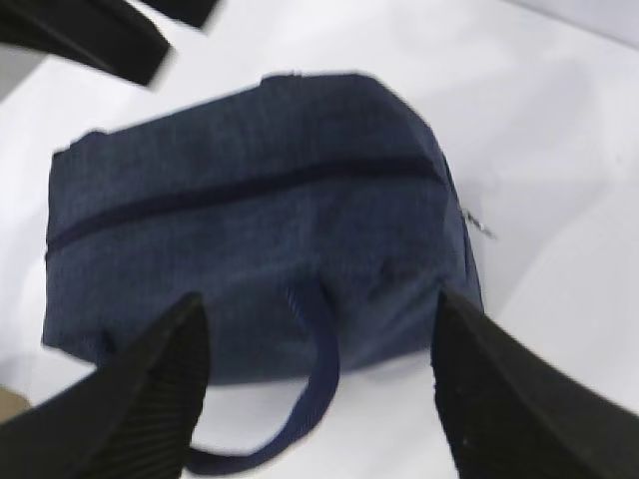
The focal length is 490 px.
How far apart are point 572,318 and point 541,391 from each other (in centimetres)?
28.8

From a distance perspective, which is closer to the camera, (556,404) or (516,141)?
(556,404)

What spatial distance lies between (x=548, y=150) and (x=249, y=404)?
30.9cm

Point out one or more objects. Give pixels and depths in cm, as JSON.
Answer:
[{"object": "small silver glint", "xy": [478, 225], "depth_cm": 37.7}]

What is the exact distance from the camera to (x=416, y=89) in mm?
455

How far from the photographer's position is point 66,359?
479mm

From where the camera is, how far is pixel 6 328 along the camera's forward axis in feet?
1.740

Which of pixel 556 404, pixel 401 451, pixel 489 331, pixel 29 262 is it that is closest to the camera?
pixel 556 404

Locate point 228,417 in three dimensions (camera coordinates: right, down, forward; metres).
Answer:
(-0.075, 0.157, 0.394)

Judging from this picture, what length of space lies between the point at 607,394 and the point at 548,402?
285 mm

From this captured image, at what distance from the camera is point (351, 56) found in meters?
0.502

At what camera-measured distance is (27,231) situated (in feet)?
1.907

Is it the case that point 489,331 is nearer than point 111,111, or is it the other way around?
point 489,331

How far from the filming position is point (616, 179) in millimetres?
356

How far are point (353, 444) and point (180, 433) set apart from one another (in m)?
0.280

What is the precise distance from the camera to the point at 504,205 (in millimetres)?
378

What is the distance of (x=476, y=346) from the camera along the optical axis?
0.300 ft

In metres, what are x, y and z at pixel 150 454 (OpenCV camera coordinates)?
(-0.029, 0.040, 0.085)
